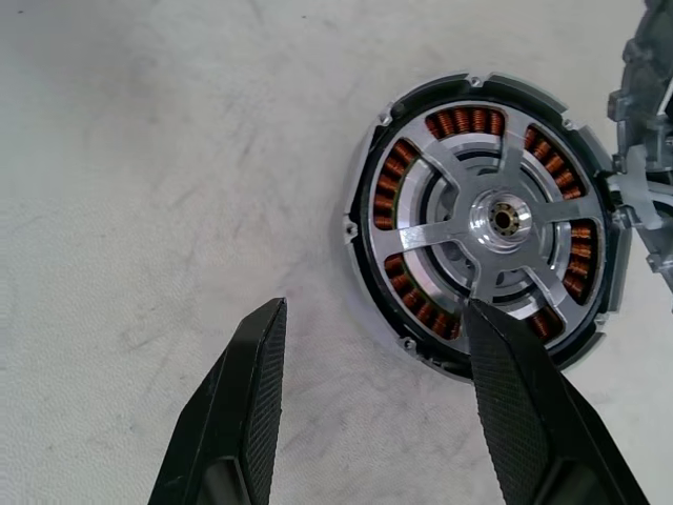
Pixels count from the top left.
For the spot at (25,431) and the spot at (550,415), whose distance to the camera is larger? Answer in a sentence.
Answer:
Out of the spot at (25,431) and the spot at (550,415), the one further from the camera is the spot at (25,431).
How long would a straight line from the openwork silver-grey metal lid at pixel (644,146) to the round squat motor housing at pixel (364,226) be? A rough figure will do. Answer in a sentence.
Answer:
The round squat motor housing at pixel (364,226) lies at a distance from the openwork silver-grey metal lid at pixel (644,146) of about 82 mm.
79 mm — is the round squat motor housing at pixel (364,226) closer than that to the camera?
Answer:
no
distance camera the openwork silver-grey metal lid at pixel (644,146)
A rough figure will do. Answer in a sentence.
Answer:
In this image, the depth of the openwork silver-grey metal lid at pixel (644,146) is roughly 117 mm.
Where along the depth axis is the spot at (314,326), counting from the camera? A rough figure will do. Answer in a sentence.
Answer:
The spot at (314,326) lies at roughly 129 mm from the camera.
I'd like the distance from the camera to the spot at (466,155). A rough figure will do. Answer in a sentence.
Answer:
The spot at (466,155) sits 130 mm from the camera.
